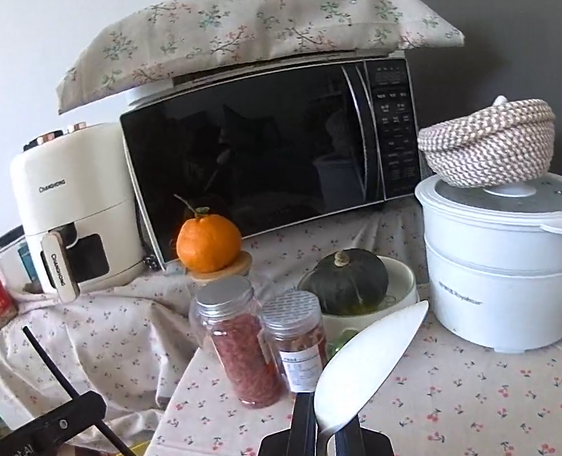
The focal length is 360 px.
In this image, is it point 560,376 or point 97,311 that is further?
point 97,311

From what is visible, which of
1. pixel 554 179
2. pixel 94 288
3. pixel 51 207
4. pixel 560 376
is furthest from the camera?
pixel 94 288

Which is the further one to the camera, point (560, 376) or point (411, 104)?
point (411, 104)

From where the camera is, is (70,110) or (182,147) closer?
(70,110)

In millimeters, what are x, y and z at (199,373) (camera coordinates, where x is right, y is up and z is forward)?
(-117, -194, 460)

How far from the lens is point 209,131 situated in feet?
1.673

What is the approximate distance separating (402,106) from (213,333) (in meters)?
0.449

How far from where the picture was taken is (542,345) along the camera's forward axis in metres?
0.331

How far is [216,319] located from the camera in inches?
13.36

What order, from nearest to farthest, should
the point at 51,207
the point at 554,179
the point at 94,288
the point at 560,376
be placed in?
the point at 560,376, the point at 554,179, the point at 51,207, the point at 94,288

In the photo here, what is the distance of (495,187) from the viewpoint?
36.8 centimetres

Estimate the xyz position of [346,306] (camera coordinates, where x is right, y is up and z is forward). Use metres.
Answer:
(0.075, -0.090, 0.405)

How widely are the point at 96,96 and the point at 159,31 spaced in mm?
121

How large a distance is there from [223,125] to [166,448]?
1.409 feet

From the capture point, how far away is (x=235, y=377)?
0.365 meters

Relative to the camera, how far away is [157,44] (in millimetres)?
436

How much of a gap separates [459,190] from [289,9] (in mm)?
347

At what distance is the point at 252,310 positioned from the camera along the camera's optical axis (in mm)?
352

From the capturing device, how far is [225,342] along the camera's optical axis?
0.348 m

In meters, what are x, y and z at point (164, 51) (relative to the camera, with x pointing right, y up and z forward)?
(-0.161, 0.248, 0.439)

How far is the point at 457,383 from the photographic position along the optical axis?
1.114 ft

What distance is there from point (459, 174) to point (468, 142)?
3.9 centimetres

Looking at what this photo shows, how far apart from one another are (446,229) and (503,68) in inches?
15.79
